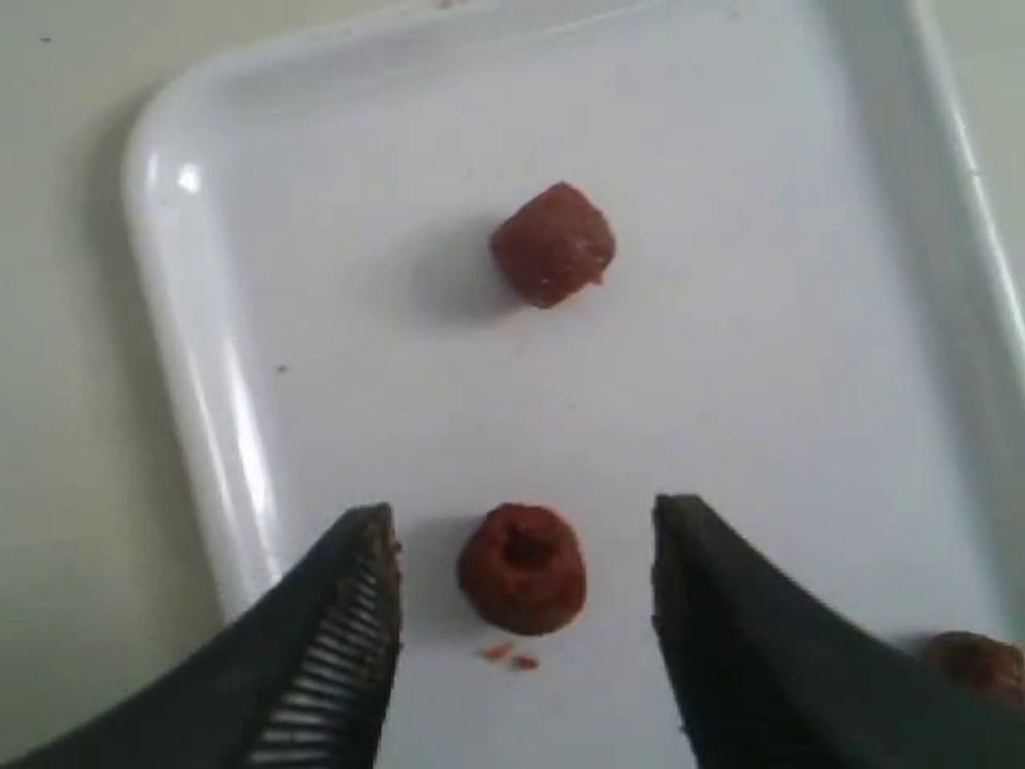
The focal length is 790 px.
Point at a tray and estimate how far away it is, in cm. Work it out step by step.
Position in the image: (795, 348)
Edges: (191, 469), (1009, 273)
Span in pixels = √((1009 - 191)² + (469 - 273)²) = 841 px
Actual span ≈ 20.1 cm
Distance = focal length × actual span / span in pixels = 790 × 20.1 / 841 = 18.9 cm
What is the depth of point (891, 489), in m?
0.19
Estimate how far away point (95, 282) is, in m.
0.19
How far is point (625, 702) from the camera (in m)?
0.19
